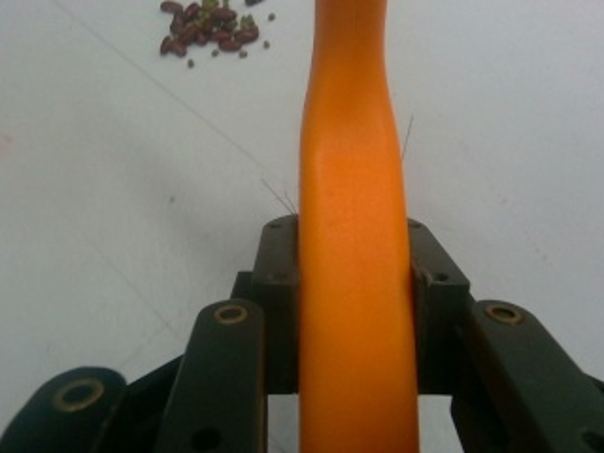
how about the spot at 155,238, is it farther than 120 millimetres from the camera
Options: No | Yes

Yes

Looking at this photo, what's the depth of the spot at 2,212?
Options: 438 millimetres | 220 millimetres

220 millimetres

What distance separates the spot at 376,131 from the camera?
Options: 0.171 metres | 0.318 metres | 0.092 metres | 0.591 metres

0.092 metres

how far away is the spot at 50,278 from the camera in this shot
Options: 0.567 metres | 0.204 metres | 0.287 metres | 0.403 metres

0.204 metres

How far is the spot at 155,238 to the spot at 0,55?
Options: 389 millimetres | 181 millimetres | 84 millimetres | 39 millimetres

181 millimetres

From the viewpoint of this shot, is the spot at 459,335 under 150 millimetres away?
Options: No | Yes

Yes

